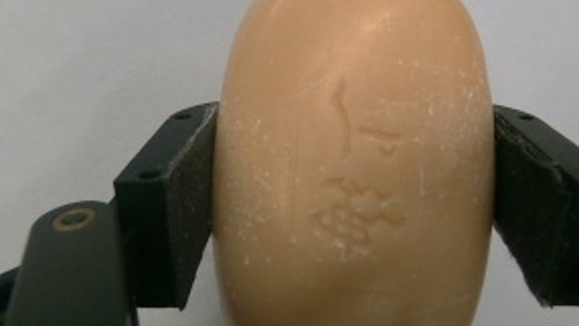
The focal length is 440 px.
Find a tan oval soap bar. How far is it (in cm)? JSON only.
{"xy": [355, 146], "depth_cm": 8.0}
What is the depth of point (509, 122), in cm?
9.5
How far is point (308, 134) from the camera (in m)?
0.081
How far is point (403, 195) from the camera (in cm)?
8.0
